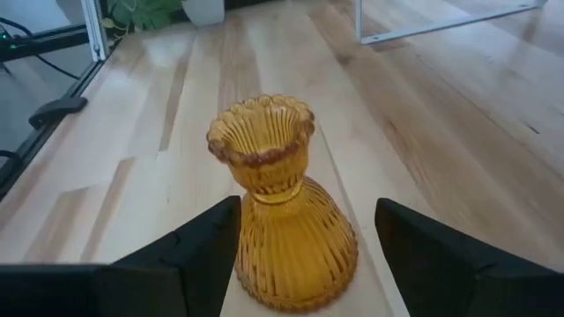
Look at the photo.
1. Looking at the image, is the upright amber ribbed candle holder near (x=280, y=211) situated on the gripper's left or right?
I'd say left.
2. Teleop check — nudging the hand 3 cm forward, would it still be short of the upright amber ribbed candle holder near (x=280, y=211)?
Nope
